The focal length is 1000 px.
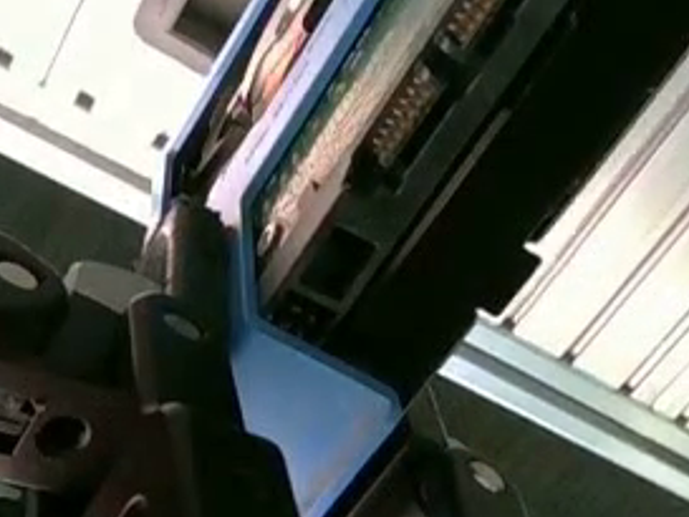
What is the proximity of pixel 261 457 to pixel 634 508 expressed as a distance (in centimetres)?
165.4

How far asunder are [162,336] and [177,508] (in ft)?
0.101

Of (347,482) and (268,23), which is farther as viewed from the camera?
(268,23)

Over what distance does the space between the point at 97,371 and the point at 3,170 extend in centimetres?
125.0

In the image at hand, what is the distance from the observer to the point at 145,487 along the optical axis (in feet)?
0.297

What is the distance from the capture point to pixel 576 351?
1.758ft

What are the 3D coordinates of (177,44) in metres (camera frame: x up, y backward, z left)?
(0.092, -0.441, 0.073)

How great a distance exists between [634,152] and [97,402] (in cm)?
42.5

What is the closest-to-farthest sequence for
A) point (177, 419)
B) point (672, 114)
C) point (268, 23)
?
1. point (177, 419)
2. point (268, 23)
3. point (672, 114)

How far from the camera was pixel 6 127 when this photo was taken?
451 mm

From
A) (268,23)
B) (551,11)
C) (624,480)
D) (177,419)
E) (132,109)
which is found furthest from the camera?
(624,480)

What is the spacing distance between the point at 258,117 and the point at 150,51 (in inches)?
10.84

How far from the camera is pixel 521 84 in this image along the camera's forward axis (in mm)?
124

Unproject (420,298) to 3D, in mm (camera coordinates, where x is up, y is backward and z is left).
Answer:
(-5, -134, -10)

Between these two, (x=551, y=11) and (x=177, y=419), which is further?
(x=551, y=11)

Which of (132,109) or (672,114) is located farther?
(672,114)

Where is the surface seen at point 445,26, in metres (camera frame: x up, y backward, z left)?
(0.027, -0.125, -0.011)

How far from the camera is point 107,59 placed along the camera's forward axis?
1.465 ft

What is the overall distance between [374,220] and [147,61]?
34.2 cm

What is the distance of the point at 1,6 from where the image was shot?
0.432 m

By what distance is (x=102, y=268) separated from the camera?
4.91 inches

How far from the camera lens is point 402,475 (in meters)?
0.130

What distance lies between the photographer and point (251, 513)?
86 millimetres
